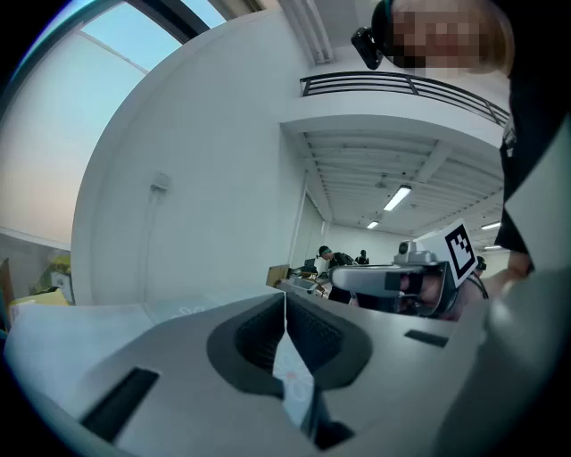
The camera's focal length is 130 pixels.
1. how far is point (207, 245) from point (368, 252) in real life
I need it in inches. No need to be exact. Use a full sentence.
Point (368, 252) and point (207, 245) are 199 in apart.
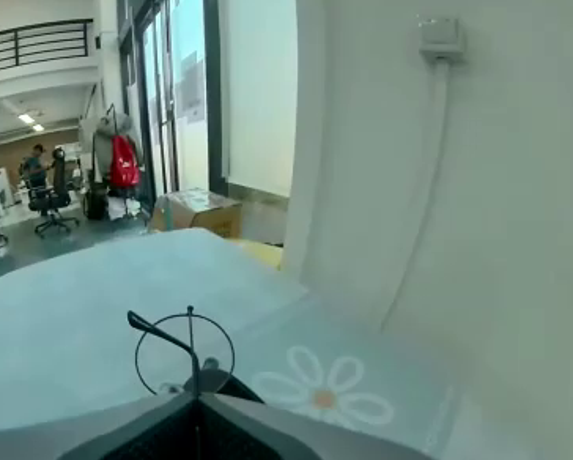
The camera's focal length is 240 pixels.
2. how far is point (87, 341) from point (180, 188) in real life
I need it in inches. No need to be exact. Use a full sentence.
Point (180, 188) and point (87, 341) are 81 in apart.
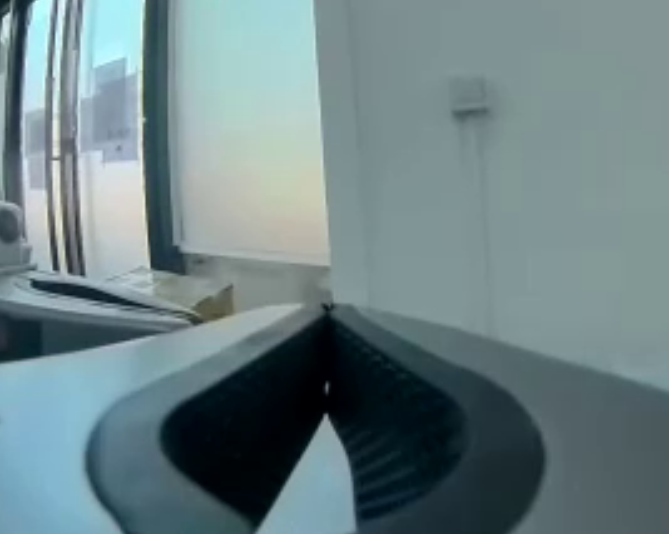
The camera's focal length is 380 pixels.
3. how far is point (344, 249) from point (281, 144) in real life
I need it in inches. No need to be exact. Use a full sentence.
Point (281, 144) and point (344, 249) are 23 in apart.
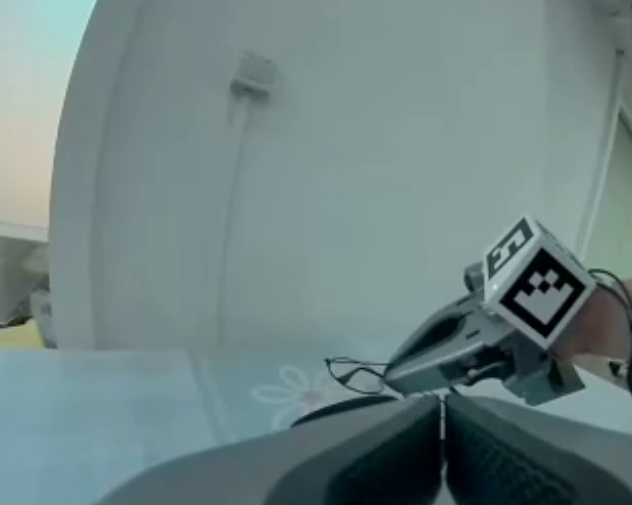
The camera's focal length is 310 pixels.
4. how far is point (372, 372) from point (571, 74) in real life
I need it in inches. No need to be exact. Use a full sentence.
Point (571, 74) and point (372, 372) are 63 in apart.
